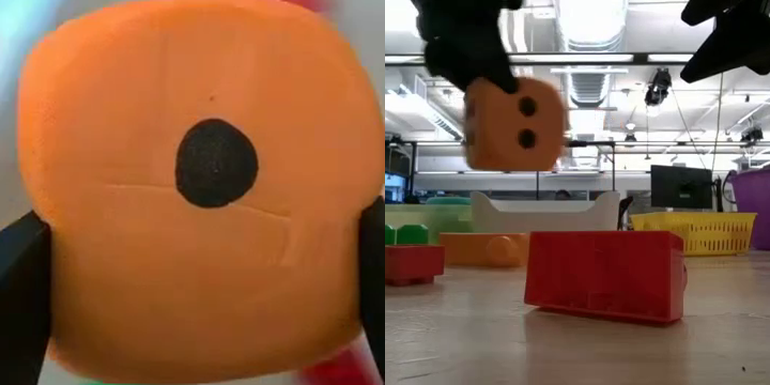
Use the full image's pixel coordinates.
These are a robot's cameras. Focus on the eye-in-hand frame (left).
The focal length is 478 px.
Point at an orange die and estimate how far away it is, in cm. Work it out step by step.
Position in the image: (202, 181)
Edges: (35, 206), (384, 166)
Apparent size = √((384 - 35)² + (206 - 166)²) = 351 px
Actual size ≈ 6.7 cm
Depth = focal length × actual size / apparent size = 478 × 6.7 / 351 = 9.1 cm
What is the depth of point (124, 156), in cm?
8.7
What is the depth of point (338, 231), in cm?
9.1
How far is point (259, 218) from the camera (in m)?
0.087
